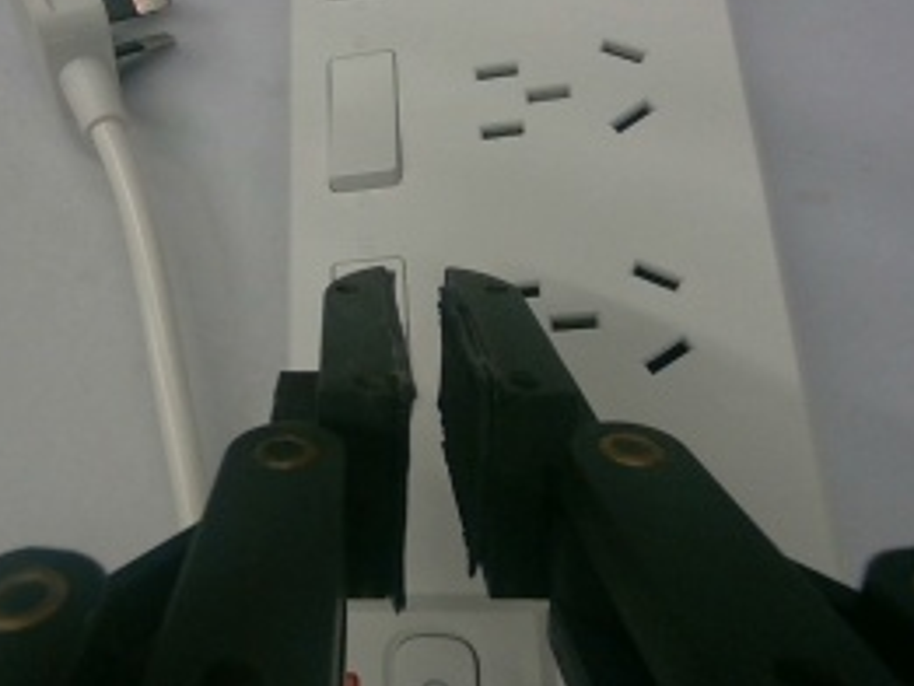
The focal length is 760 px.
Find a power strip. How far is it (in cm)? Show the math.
Position in the image: (527, 148)
Endpoints: (291, 296), (765, 205)
Span in pixels = √((765 - 291)² + (296 - 205)²) = 483 px
Real span ≈ 8.5 cm
Distance = focal length · real span / span in pixels = 760 · 8.5 / 483 = 13.4 cm
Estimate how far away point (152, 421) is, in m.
0.169
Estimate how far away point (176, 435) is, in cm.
15.3
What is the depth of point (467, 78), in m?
0.148
